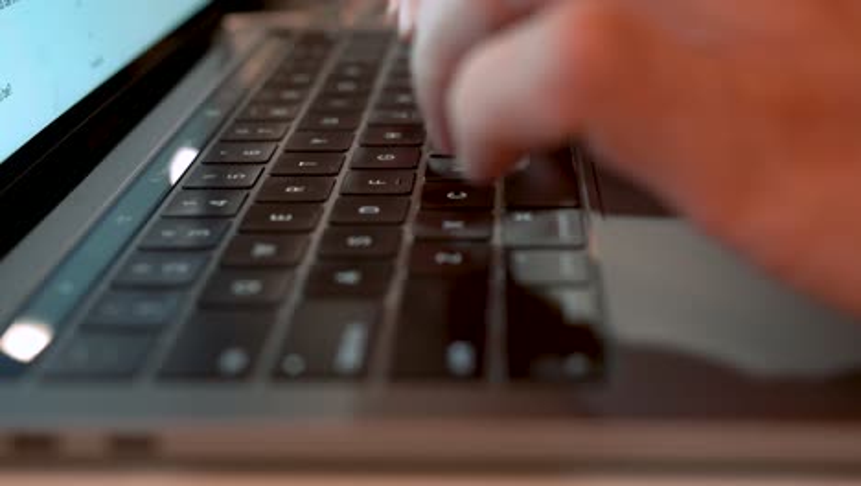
dist the laptop keyboard at pixel (346, 253) to the black key cap at pixel (218, 347)? Give it in cm. Answer in a sentence.
=> The distance of the laptop keyboard at pixel (346, 253) from the black key cap at pixel (218, 347) is about 4.0 cm.
